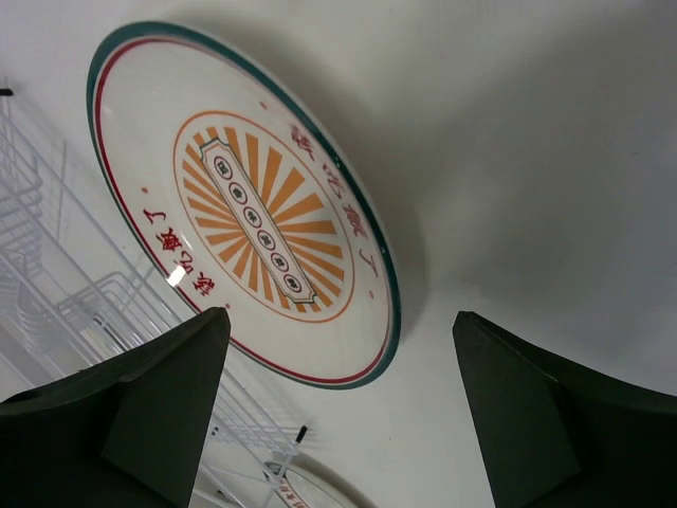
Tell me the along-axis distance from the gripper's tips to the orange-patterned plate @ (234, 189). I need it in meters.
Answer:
Only counting the approach direction, the orange-patterned plate @ (234, 189) is forward of the fingertip plane by 0.085 m.
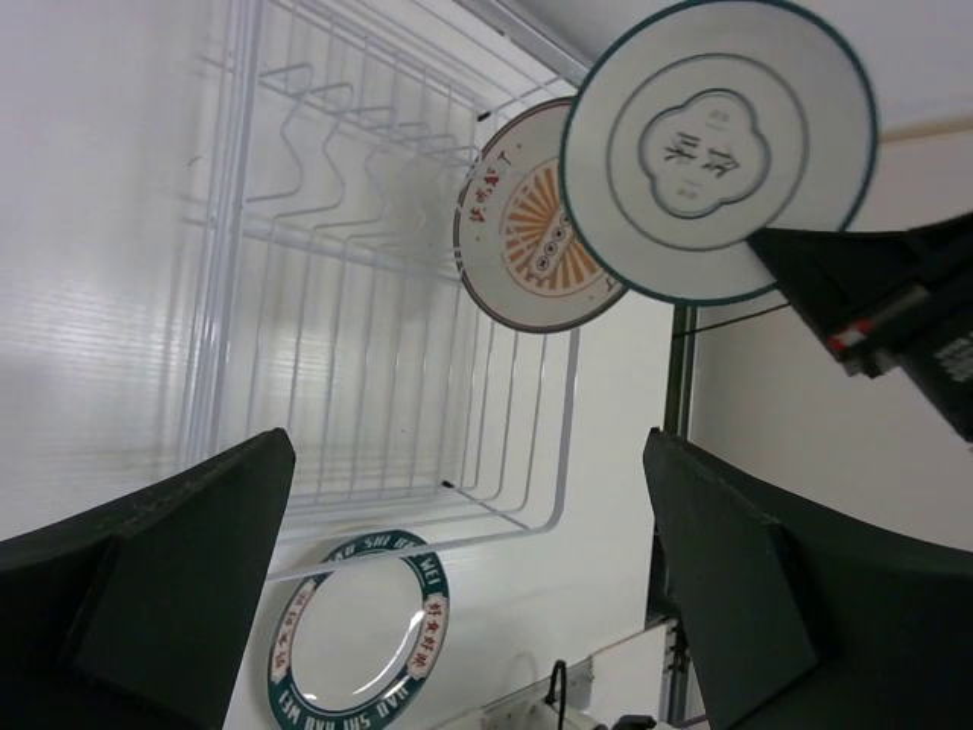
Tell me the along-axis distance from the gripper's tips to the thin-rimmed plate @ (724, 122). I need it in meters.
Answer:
Only counting the approach direction, the thin-rimmed plate @ (724, 122) is forward of the fingertip plane by 0.264 m.
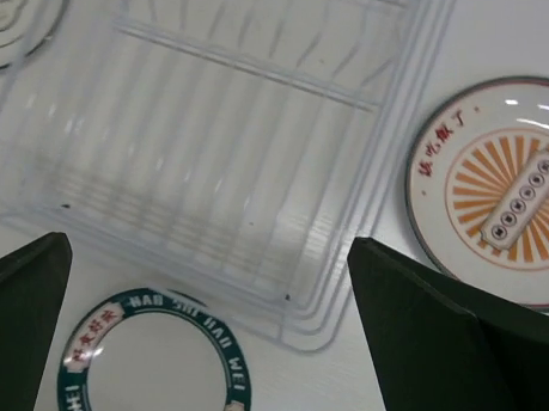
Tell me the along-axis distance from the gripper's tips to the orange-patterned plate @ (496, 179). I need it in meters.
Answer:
Only counting the approach direction, the orange-patterned plate @ (496, 179) is forward of the fingertip plane by 0.186 m.
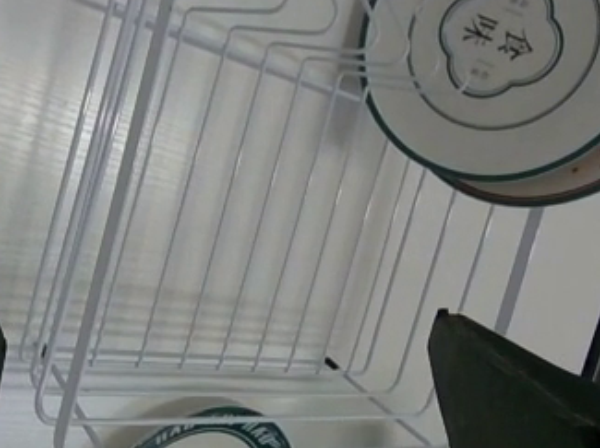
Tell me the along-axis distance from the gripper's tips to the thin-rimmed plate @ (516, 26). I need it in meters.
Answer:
Only counting the approach direction, the thin-rimmed plate @ (516, 26) is forward of the fingertip plane by 0.301 m.
